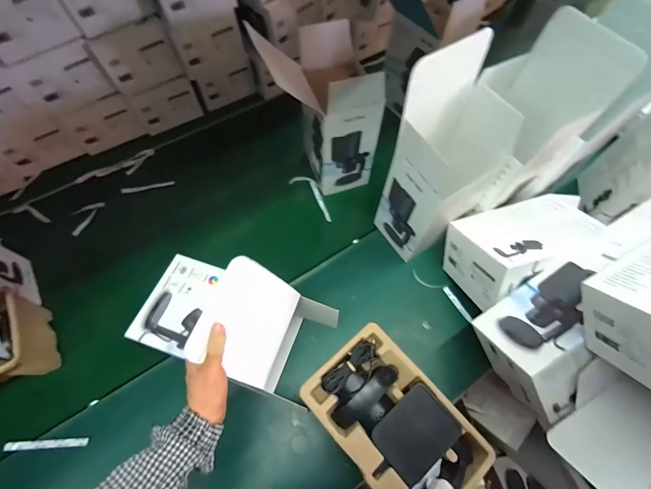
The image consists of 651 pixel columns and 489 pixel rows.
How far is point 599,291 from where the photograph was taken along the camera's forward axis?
0.348m

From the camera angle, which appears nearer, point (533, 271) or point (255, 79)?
point (533, 271)

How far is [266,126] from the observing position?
96.7 centimetres

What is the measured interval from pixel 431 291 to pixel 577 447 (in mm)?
309

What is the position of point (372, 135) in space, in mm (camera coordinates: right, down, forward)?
(96, -223, 651)

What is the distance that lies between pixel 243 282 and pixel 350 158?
38.4cm

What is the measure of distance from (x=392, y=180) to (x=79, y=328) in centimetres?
70.0

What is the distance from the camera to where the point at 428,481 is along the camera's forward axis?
0.405 m

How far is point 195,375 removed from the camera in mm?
377

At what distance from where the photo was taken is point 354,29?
36.52 inches

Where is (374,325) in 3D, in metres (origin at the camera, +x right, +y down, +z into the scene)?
(0.073, 0.118, 0.463)

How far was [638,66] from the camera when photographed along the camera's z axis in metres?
0.425

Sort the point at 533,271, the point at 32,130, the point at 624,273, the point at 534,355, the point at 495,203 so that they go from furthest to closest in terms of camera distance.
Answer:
the point at 32,130
the point at 495,203
the point at 533,271
the point at 534,355
the point at 624,273

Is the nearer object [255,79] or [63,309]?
[63,309]

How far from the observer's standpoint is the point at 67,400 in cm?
61.8

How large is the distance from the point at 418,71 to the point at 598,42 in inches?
10.77

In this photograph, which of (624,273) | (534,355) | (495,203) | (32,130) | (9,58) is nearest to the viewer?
(624,273)

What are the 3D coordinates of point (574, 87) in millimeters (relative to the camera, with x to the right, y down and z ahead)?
(378, -238, 479)

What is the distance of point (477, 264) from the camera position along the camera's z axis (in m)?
0.553

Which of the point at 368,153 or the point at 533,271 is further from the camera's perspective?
the point at 368,153

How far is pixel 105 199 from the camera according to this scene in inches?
30.54

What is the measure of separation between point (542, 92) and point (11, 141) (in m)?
1.116

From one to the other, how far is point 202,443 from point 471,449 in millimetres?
342
